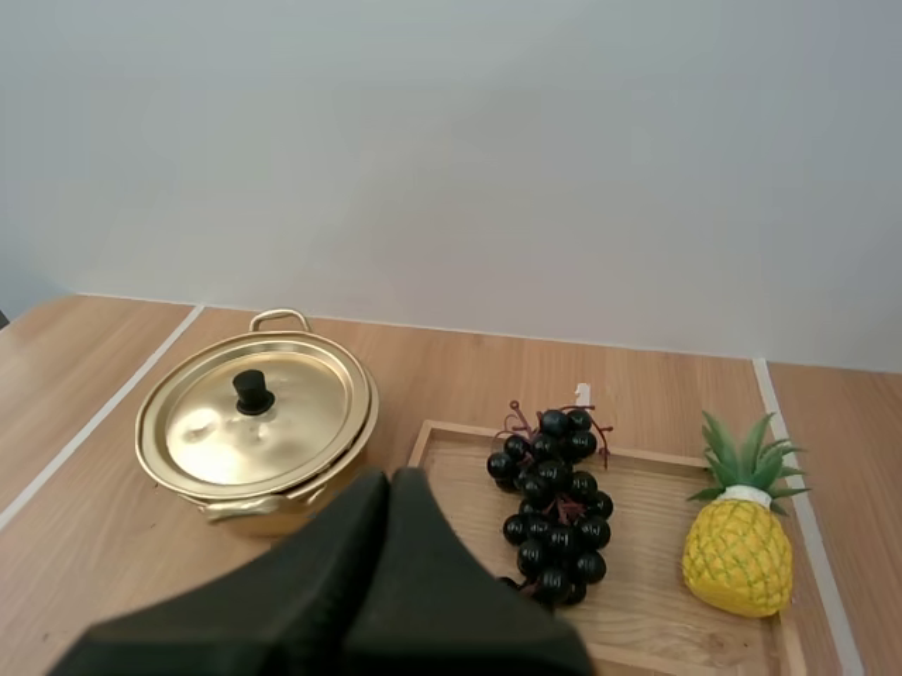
**Question:** Coming at the pineapple at (737, 555) from the same side as the lid at (264, 407): is that the left or right in the camera image?
**Answer:** left

**Question:** Which side border of the image, left or right, has less space between it and the pineapple at (737, 555)?
**Answer:** right

**Question:** Ranked by vertical place in the image, with rank 1 nearest the top edge, which of the lid at (264, 407) or the pineapple at (737, 555) has the lower-numbered rank?
**Answer:** the lid

